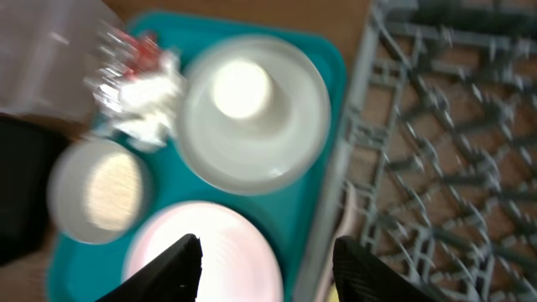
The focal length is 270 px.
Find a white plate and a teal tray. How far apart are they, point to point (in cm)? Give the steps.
White plate: at (248, 162), depth: about 32.7 cm
Teal tray: at (85, 273), depth: about 35.4 cm
Difference across the image: about 26.2 cm
Depth difference = 35.4 - 32.7 = 2.7 cm
Straight-line distance = sqrt(difference across the image^2 + depth difference^2) = sqrt(26.2^2 + 2.7^2) = 26.3 cm
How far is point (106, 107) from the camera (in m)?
0.33
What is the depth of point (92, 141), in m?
0.32
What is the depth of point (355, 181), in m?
0.29
